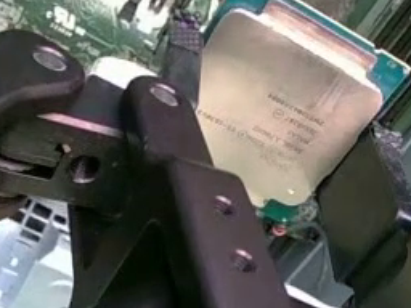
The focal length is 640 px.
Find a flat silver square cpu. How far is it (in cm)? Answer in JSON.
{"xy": [285, 118], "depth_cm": 14.6}
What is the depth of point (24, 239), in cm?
35.5
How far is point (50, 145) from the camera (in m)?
0.100
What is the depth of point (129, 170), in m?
0.103
